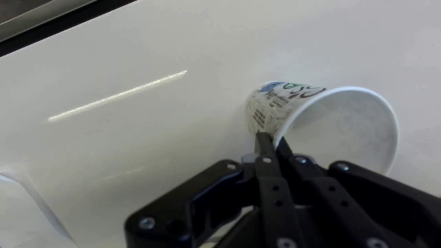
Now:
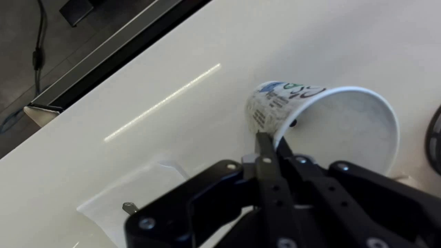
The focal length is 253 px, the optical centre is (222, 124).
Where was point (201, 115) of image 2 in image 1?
[54, 136]
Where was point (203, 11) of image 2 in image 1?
[58, 37]
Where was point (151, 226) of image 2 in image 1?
on the gripper
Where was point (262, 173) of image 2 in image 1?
on the gripper
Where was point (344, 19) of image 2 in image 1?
[196, 80]
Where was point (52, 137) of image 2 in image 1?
out of view
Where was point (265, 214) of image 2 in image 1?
on the gripper
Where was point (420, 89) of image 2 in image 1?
hidden
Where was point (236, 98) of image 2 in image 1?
[90, 128]
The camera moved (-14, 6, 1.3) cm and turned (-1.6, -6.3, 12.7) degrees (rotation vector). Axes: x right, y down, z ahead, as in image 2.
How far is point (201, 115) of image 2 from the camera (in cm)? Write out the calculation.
Match in image 1: (54, 136)
Lens distortion: small
Corrected for the turn = (54, 136) rotated by (1.6, 6.3, -12.7) degrees = (97, 160)
Shift in x = 97 − 201 = -104 px
Pixels from centre = 97 − 222 = -125 px
Depth = (focal length × move right − pixels from centre × move ahead) / shift = (253 × (-14) − (-125) × 1.3) / (-104) = (-3542 − (-162.5)) / (-104) = -3379.5 / (-104) = 32.5 cm
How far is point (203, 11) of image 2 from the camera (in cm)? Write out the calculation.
Match in image 1: (58, 37)
Lens distortion: small
Corrected for the turn = (58, 37) rotated by (1.6, 6.3, -12.7) degrees = (79, 68)
Shift in x = 79 − 203 = -124 px
Pixels from centre = 79 − 222 = -143 px
Depth = (focal length × move right − pixels from centre × move ahead) / shift = (253 × (-14) − (-143) × 1.3) / (-124) = (-3542 − (-185.9)) / (-124) = -3356.1 / (-124) = 27.1 cm
